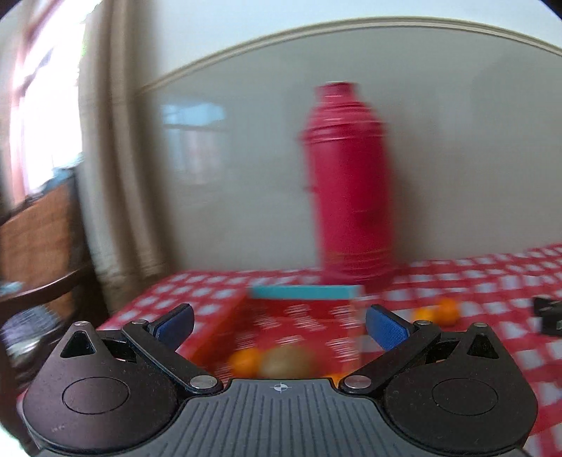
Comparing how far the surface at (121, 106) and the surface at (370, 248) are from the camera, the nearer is the surface at (370, 248).
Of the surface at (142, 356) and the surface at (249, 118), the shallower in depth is the surface at (142, 356).
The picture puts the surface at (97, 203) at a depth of 21.8 inches.
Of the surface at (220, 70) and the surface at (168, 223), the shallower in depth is the surface at (220, 70).
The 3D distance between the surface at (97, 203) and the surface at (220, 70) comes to 18.0 inches.
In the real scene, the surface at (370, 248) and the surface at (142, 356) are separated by 15.2 inches, point to point.
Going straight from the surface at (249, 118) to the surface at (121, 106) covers 14.5 inches.
